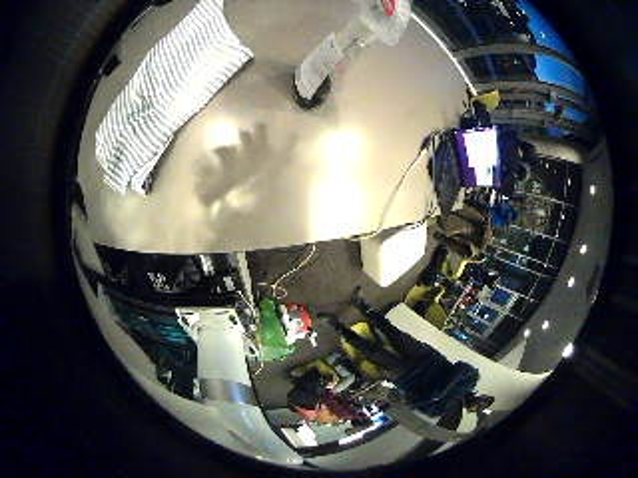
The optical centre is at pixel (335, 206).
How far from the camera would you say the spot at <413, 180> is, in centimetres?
46.1 cm
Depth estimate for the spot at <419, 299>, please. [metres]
2.215 m
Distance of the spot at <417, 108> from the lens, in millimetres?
423 mm
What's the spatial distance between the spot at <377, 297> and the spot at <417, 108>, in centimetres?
210.0 cm
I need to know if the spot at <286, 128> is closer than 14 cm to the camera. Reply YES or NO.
NO
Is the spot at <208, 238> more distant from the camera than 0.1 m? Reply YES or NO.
YES
